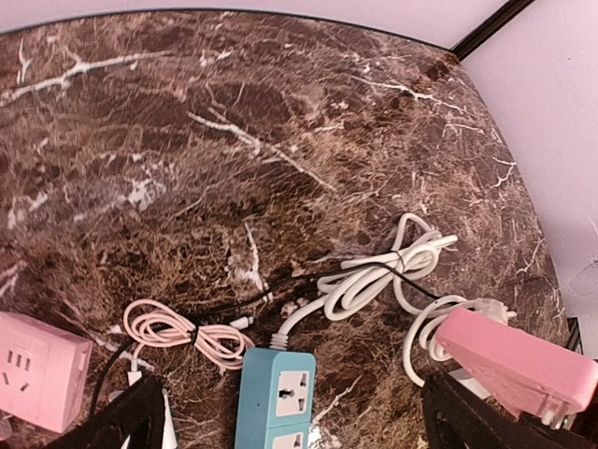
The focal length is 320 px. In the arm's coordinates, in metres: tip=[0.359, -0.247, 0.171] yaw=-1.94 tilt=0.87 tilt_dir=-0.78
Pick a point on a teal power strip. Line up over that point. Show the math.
Teal power strip: at (277, 378)
Spot straight below the gripper: (208, 362)
Gap right in the image ≈ 0.039 m
Gap up in the image ≈ -0.007 m
Image right, in the arm's axes = (cos(yaw), sin(yaw)) = (cos(-1.94), sin(-1.94)) = (-0.361, -0.933)
Image up, in the arm's axes = (-sin(yaw), cos(yaw)) = (0.933, -0.361)
Move = gap right · image right + gap up · image up = 0.039 · (-0.361, -0.933) + (-0.007) · (0.933, -0.361) = (-0.021, -0.034) m
Target = tip + move = (0.359, -0.247) + (-0.021, -0.034) = (0.338, -0.281) m
Length of the move = √((-0.021)² + (-0.034)²) = 0.040 m
Lined up before the move (within 0.02 m)? 0.040 ≥ 0.02, so no
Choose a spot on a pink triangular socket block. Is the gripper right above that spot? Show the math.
Pink triangular socket block: at (534, 376)
Spot straight below the gripper: (208, 362)
Gap right in the image ≈ 0.178 m
Gap up in the image ≈ -0.023 m
Image right, in the arm's axes = (cos(yaw), sin(yaw)) = (cos(-1.94), sin(-1.94)) = (-0.361, -0.933)
Image up, in the arm's axes = (-sin(yaw), cos(yaw)) = (0.933, -0.361)
Move = gap right · image right + gap up · image up = 0.178 · (-0.361, -0.933) + (-0.023) · (0.933, -0.361) = (-0.086, -0.158) m
Target = tip + move = (0.359, -0.247) + (-0.086, -0.158) = (0.273, -0.405) m
Length of the move = √((-0.086)² + (-0.158)²) = 0.180 m
Lined up (within 0.02 m)? 0.180 ≥ 0.02, so no
